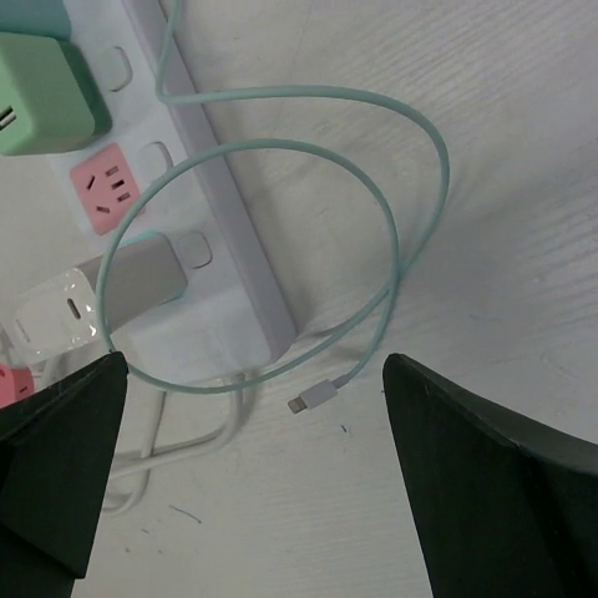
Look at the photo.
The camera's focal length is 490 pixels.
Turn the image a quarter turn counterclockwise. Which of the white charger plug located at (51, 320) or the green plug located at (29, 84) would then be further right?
The white charger plug.
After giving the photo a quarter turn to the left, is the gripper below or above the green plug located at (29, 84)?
Above.
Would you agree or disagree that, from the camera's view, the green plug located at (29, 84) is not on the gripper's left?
Disagree.
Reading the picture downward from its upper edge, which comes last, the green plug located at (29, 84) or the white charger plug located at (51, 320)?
The white charger plug.
